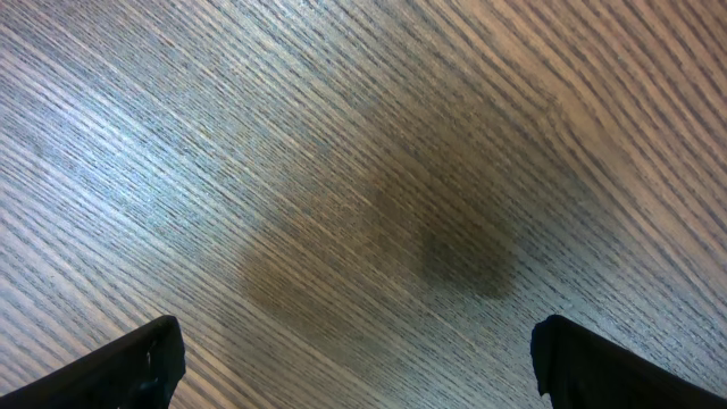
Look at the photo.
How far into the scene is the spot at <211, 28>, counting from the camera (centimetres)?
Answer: 9.4
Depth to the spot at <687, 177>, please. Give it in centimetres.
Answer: 9.6
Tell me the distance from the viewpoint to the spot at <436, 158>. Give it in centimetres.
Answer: 9.9
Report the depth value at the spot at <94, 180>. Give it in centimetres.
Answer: 10.8
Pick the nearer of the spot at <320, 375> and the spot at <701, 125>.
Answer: spot at <701, 125>
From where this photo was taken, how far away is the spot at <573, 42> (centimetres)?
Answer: 8.9
